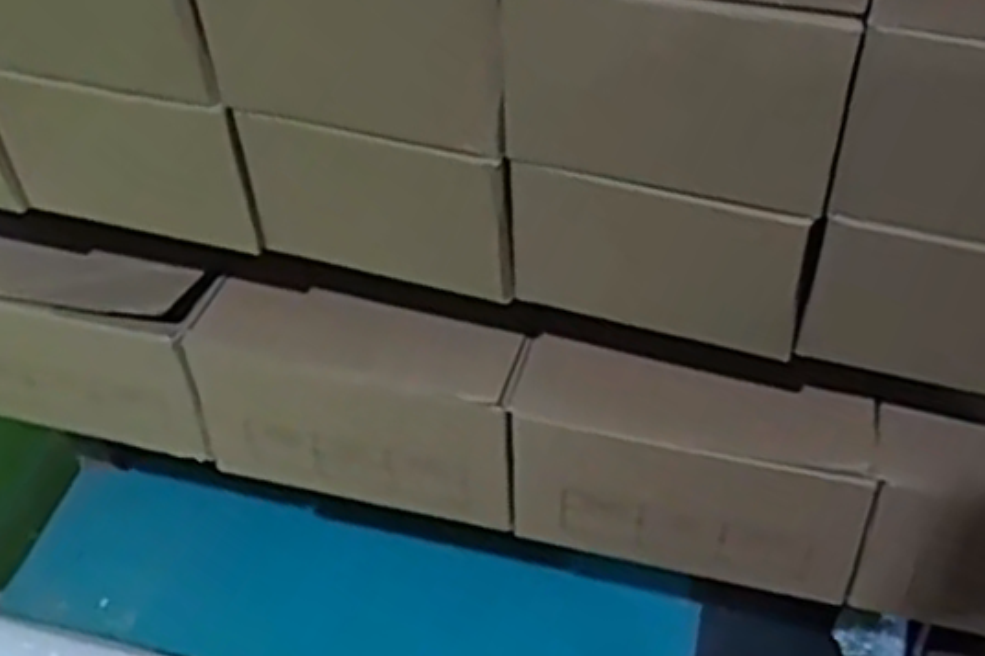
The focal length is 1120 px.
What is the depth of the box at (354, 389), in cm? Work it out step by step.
Endpoints: (185, 358), (506, 427)
Physical size ≈ 19.6 cm
Apparent size = √((506 - 185)² + (427 - 358)²) = 328 px
Distance = focal length × physical size / apparent size = 1120 × 19.6 / 328 = 66.9 cm
